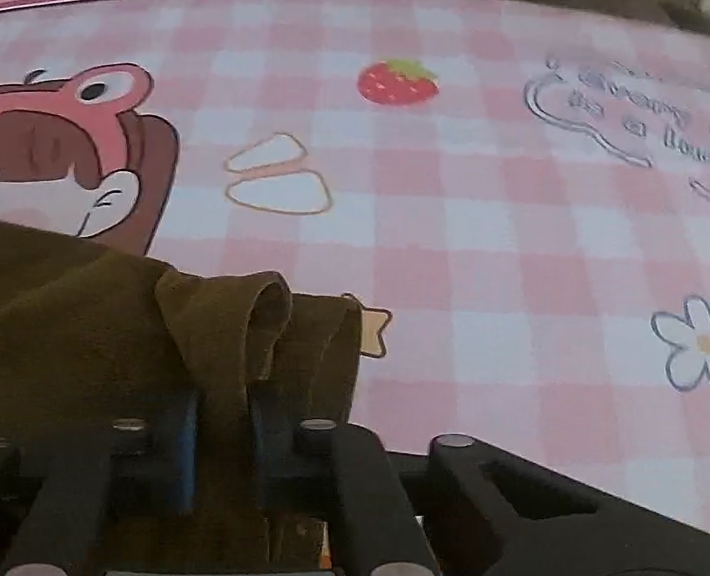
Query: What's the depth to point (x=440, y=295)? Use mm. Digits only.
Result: 202
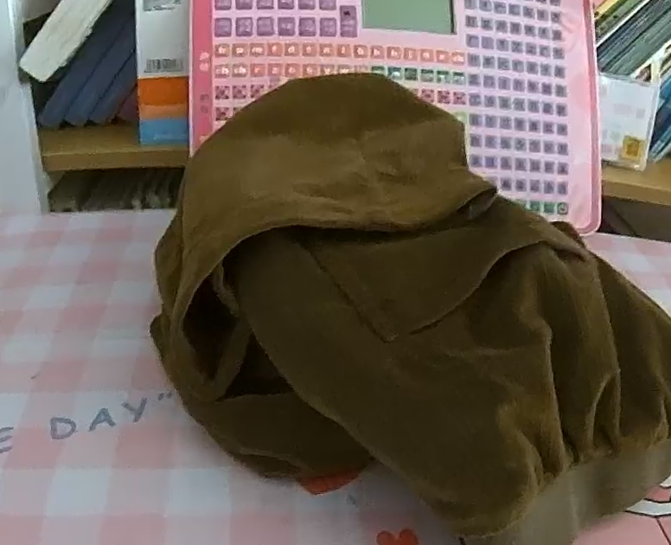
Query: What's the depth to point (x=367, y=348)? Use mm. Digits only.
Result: 224
